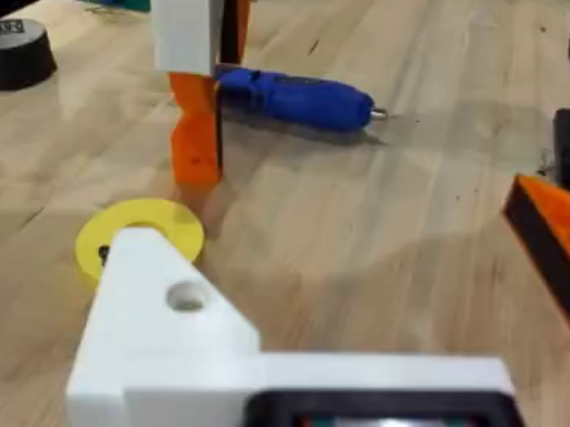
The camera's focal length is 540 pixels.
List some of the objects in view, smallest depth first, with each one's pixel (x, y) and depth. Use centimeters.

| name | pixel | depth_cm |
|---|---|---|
| yellow disc | [176, 223] | 40.0 |
| blue screwdriver | [314, 103] | 51.1 |

